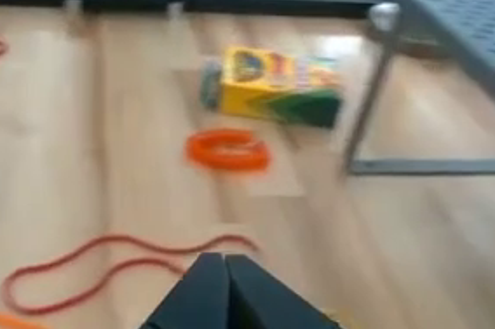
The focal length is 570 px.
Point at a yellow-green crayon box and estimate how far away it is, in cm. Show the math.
Location: (265, 86)
Endpoints: (203, 76), (340, 95)
Size in the image = √((340 − 203)² + (95 − 76)²) = 138 px
Real size ≈ 11.2 cm
Distance from the camera = focal length × real size ÷ size in the image = 570 × 11.2 ÷ 138 = 46.3 cm
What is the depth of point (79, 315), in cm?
29.5
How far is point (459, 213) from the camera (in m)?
0.390
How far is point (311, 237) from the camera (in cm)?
35.7
